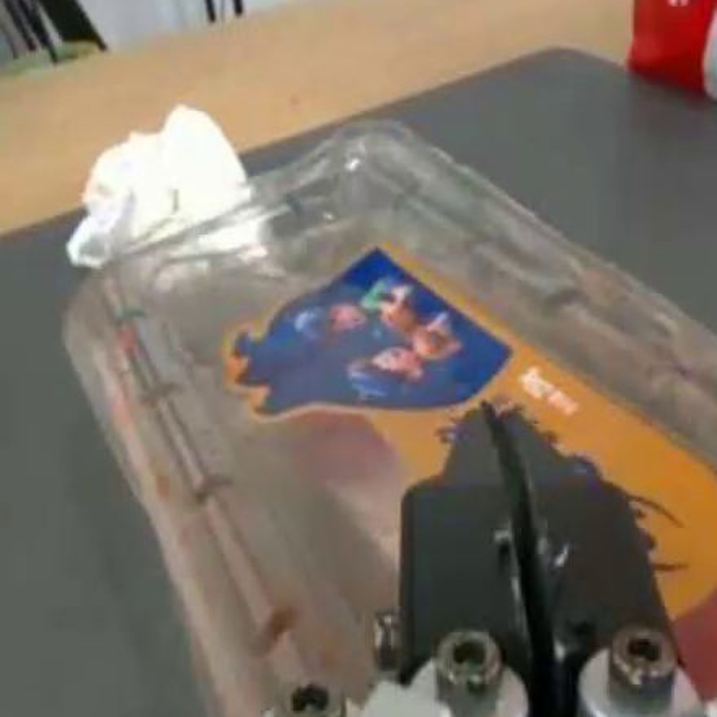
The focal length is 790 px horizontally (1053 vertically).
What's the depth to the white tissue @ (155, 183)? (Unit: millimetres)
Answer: 271
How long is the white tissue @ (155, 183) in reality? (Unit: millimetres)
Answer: 53
